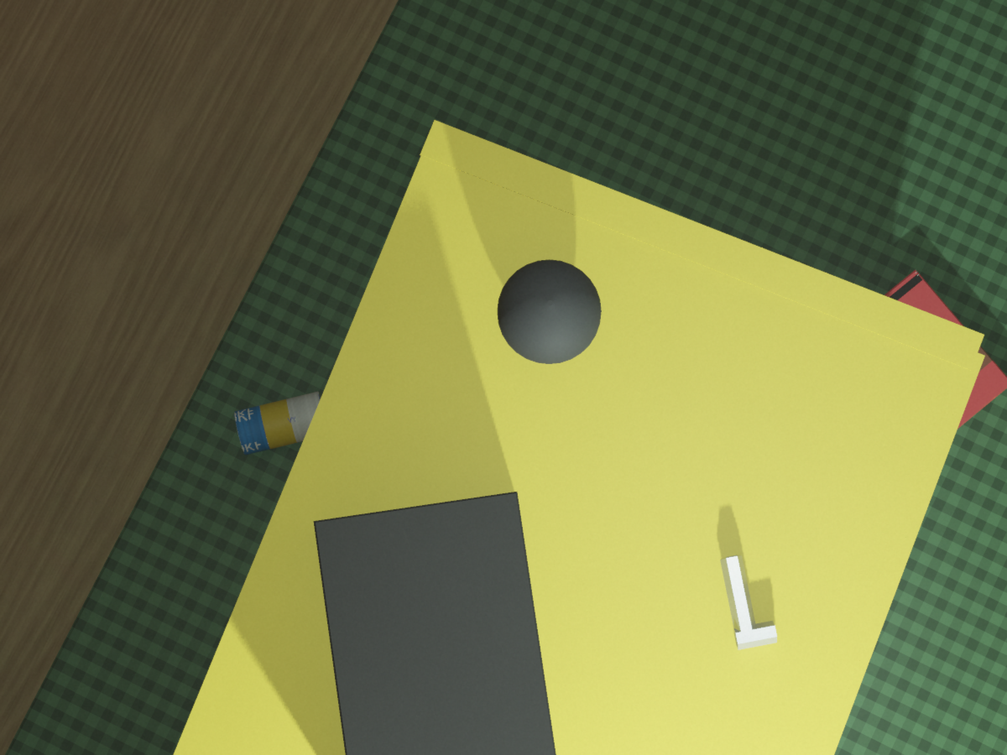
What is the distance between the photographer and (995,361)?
1527mm

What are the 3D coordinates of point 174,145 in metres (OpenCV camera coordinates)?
(-0.272, -0.192, 2.164)

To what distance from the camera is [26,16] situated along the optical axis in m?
2.18

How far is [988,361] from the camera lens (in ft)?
4.92

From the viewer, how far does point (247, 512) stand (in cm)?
151.5

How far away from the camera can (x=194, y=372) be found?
7.011 feet

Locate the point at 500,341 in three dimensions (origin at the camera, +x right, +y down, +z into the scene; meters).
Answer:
(-0.001, -0.015, 1.129)

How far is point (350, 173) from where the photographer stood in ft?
5.06

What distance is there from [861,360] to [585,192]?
0.458 feet

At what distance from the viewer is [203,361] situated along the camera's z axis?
213.8 cm

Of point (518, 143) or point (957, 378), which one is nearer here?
point (957, 378)

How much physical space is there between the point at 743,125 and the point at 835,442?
460mm

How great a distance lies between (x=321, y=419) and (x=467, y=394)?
64 mm

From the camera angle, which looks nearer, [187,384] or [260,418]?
[260,418]

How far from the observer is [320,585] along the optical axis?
1115 mm

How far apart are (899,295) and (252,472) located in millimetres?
387

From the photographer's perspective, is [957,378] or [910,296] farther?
[910,296]
